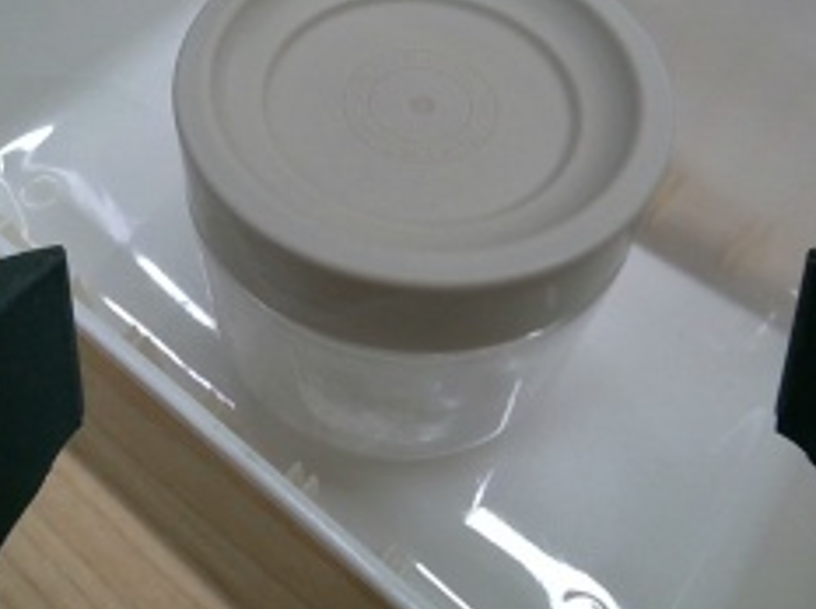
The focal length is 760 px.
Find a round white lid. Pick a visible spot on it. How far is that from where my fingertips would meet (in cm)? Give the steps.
Where the fingertips would meet: at (419, 278), depth ≈ 11.2 cm
Round white lid: at (425, 92), depth ≈ 12.6 cm
Ahead = object depth − fingertip depth = 12.6 − 11.2 = 1.4 cm
Right of the fingertips ≈ 0.2 cm
Down from the fingertips ≈ -3.0 cm
Straight-line distance = √(ahead² + right² + down²) = √(1.4² + 0.2² + (-3.0)²) = 3.3 cm
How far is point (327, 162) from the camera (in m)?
0.12
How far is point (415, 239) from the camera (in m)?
0.11
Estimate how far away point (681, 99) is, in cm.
18.8
